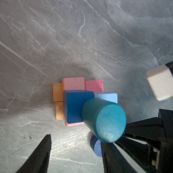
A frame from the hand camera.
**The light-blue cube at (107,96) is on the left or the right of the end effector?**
right

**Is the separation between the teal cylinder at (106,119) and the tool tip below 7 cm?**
yes

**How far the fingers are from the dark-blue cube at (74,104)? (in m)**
0.032

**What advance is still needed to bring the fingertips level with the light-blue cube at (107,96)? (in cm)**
3.0

